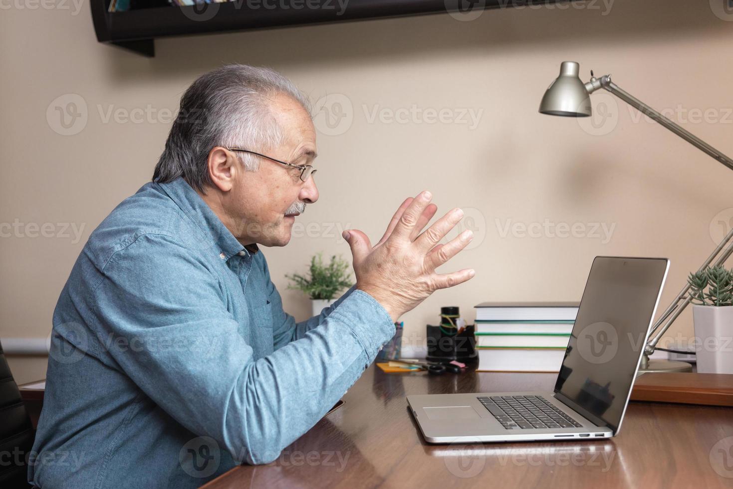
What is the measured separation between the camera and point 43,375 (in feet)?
6.79

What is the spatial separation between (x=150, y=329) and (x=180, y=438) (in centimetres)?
23

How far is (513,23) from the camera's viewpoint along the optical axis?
172 cm

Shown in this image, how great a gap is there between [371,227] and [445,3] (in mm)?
648

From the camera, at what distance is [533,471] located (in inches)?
30.6

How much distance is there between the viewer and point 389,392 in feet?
4.20

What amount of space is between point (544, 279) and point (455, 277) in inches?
31.4

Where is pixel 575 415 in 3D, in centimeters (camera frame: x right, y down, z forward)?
(33, 27, 99)

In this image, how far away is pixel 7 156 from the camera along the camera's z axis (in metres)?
2.14

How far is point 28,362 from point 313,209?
109cm

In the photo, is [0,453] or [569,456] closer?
[569,456]

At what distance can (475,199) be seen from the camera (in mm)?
1766

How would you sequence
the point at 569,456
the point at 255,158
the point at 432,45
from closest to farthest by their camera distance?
the point at 569,456 → the point at 255,158 → the point at 432,45

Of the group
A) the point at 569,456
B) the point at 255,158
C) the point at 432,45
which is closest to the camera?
the point at 569,456

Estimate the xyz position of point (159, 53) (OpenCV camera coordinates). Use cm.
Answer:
(-65, -60, 201)

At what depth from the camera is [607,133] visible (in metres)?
1.67

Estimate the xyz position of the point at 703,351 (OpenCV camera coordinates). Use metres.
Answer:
(0.66, 0.21, 1.25)

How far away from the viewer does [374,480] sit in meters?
0.77

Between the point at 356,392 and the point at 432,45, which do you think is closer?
the point at 356,392

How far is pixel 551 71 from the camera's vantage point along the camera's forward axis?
170 centimetres

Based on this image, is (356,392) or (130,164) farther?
(130,164)

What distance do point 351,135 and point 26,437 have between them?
3.67 ft

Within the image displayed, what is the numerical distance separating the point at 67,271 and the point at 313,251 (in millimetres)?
839
